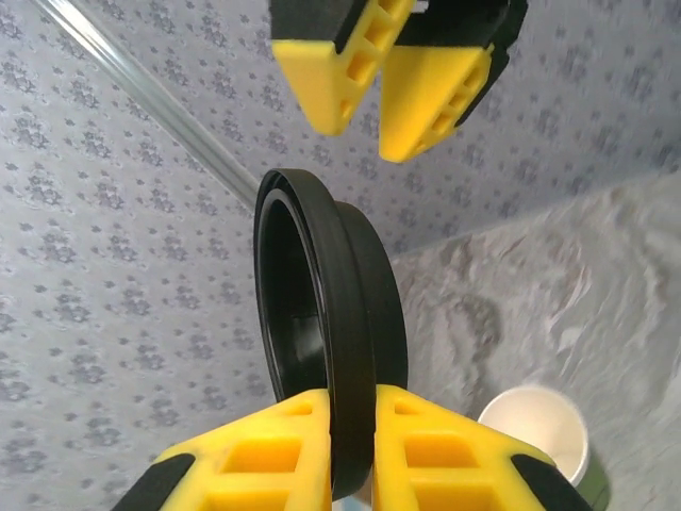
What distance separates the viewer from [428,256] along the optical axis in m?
0.74

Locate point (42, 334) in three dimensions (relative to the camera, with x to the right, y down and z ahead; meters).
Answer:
(-0.399, 0.103, 0.542)

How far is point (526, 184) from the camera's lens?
0.69 m

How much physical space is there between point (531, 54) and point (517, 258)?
0.901ft

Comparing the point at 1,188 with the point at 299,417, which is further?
the point at 1,188

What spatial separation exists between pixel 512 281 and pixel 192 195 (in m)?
0.57

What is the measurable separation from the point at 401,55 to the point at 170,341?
60.5cm

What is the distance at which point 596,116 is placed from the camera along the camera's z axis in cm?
57.7

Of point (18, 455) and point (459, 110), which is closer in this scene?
point (459, 110)

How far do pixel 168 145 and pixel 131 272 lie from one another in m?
0.25

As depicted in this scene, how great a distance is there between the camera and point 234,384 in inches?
28.80

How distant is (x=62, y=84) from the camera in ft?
2.13

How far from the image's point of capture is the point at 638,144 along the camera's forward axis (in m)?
0.59

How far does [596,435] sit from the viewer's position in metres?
0.39

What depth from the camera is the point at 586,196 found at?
59.9 centimetres

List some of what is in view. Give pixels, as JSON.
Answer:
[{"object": "black lid", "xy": [319, 330]}]

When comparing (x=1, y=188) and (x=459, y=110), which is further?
(x=1, y=188)

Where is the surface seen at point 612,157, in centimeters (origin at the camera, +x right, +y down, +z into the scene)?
(39.5, -14.7, 61.2)
